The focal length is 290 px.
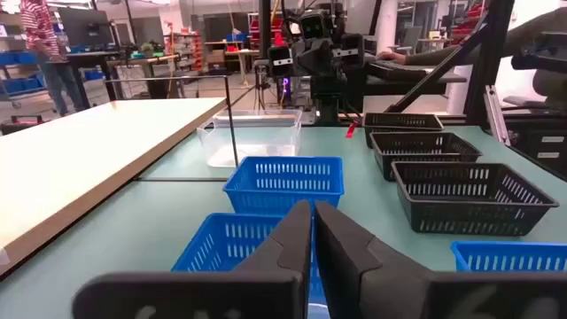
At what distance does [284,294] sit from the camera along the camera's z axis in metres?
0.034

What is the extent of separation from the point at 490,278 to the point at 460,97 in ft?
2.933

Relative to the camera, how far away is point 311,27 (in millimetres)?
497

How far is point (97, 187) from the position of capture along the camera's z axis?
44.1 centimetres

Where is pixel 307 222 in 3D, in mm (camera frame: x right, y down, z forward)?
(6, 17, 83)

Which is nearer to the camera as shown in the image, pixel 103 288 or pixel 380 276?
pixel 103 288

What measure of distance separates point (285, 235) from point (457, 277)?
0.045 m

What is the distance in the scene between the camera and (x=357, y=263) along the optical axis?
2.40 inches

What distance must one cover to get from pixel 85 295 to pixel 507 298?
52 millimetres

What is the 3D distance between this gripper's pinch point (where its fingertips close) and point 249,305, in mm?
76

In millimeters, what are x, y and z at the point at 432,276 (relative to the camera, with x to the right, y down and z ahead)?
(19, 15, 36)

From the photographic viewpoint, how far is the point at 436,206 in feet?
1.111

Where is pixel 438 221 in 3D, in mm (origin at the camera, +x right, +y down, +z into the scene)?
(185, 71, 347)

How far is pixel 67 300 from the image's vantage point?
268 mm

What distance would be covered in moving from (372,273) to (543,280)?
0.027 m

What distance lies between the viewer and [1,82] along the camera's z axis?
112.71 inches

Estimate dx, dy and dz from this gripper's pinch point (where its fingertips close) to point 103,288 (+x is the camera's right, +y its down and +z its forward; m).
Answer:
(-0.031, -0.004, -0.076)

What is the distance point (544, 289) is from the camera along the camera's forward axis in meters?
0.035

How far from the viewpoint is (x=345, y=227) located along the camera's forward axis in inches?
3.13

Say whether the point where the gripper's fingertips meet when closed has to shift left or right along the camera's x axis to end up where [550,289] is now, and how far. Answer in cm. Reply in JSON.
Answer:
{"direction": "right", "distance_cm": 2.2}
